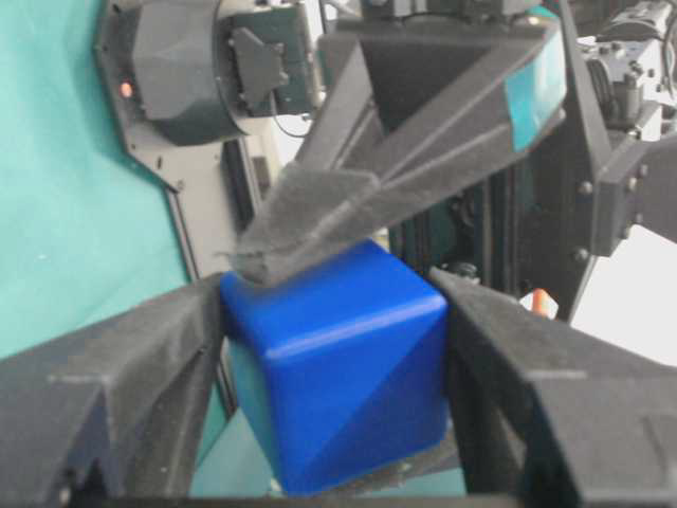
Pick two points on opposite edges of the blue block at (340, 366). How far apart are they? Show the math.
Actual size: about 4.7 cm
Edges: (237, 390), (445, 343)
Size in the image = sqrt((445 - 237)^2 + (390 - 343)^2) = 213 px
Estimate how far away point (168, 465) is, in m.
0.120
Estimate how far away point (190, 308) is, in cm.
12.7
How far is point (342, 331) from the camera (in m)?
0.127
